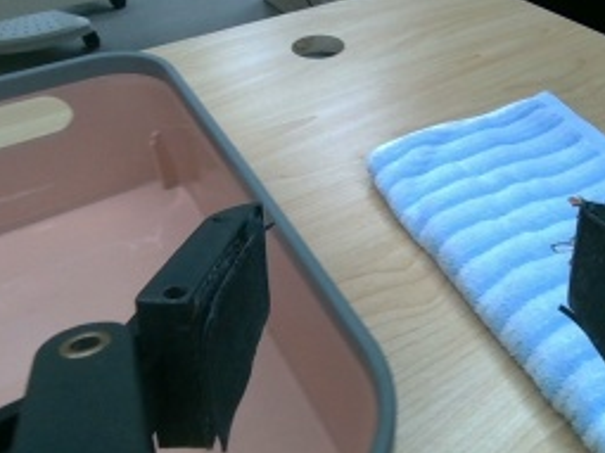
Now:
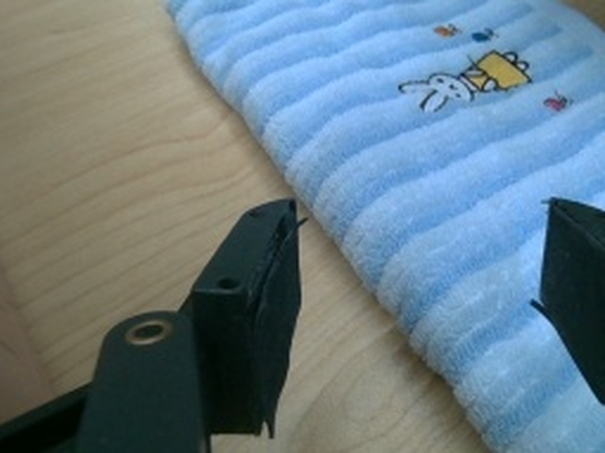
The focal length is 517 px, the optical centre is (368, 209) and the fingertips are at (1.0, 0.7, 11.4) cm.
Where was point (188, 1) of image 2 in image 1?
[387, 165]
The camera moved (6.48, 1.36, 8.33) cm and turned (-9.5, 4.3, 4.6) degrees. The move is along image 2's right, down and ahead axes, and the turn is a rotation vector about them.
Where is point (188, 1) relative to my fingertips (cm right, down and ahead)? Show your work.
In image 1: (387, 165)
Lens distortion: small
With the camera's turn undone = (387, 165) rotated by (9.5, -4.3, -4.6) degrees = (341, 77)
Shift in x = 341 − 188 = 153 px
Pixels from centre = 341 − 368 = -27 px
Depth = (focal length × move right − pixels from centre × move ahead) ÷ shift = (517 × 6.48 − (-27) × 8.33) ÷ 153 = (3350.16 − (-224.91)) ÷ 153 = 3575.07 ÷ 153 = 23.4 cm
Right of the camera = (x − centre x) × depth ÷ focal length = (188 − 368) × 23.4 ÷ 517 = -8.1 cm
Down from the camera = (y − centre y) × depth ÷ focal length = (1 − 209) × 23.4 ÷ 517 = -9.4 cm
Offset = (right, down, depth) − fingertips = (-8.1, -9.4, 23.4) − (1.0, 0.7, 11.4) = (-9.1, -10.1, 12.0) cm
Between the fingers? no
